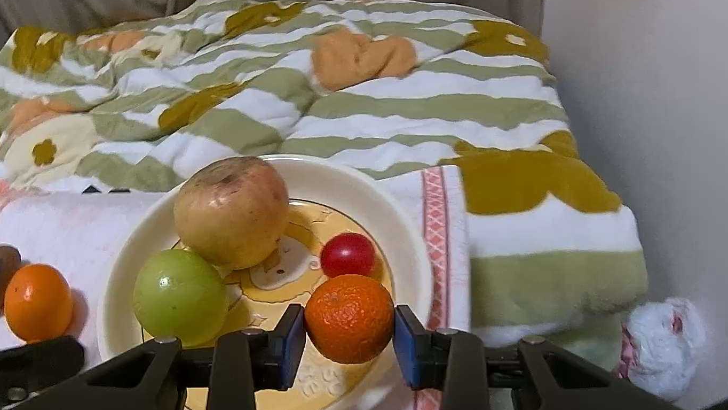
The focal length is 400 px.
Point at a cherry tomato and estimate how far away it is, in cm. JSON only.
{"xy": [347, 253], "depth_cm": 22.8}
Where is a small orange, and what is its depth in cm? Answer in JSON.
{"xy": [350, 309], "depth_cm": 12.9}
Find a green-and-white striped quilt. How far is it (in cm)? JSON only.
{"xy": [392, 86], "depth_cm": 73.7}
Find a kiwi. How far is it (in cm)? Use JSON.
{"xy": [9, 253], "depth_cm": 25.2}
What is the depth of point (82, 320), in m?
0.239
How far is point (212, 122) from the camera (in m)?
0.614
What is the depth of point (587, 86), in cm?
79.5
